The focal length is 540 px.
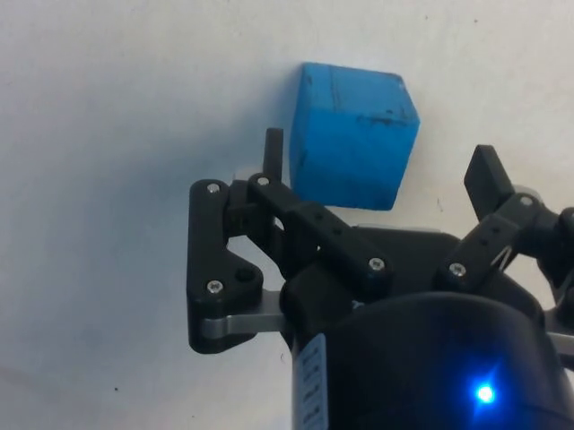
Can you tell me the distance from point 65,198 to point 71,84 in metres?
0.07

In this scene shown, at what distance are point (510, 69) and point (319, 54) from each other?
0.310 ft

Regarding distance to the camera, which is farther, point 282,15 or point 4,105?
point 4,105

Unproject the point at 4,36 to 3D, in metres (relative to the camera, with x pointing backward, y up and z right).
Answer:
(-0.255, 0.088, -0.132)

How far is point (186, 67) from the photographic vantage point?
0.27 metres

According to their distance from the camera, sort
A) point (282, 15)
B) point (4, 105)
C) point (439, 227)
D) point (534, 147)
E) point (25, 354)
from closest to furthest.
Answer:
1. point (282, 15)
2. point (4, 105)
3. point (534, 147)
4. point (439, 227)
5. point (25, 354)

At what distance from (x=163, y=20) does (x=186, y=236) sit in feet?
0.42

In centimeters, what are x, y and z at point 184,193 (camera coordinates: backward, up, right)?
(-31.0, 1.8, -5.9)

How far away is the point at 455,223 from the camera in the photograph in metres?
0.33

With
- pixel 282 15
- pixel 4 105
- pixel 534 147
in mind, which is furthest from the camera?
pixel 534 147

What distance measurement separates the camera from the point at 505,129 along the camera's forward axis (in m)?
0.29

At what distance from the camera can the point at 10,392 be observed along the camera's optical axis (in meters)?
0.42

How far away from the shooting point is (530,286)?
363mm

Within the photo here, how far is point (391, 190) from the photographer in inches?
9.86

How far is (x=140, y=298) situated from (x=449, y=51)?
0.24 m

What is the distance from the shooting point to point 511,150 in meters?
0.30

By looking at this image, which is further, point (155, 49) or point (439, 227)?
point (439, 227)

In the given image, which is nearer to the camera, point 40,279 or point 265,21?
point 265,21

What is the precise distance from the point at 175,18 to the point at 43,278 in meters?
0.19

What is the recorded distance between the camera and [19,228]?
1.060 feet

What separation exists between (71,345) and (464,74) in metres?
0.31

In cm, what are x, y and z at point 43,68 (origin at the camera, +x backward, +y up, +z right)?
(-26.5, 7.5, -11.8)

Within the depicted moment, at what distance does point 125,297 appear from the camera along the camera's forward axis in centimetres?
35.9
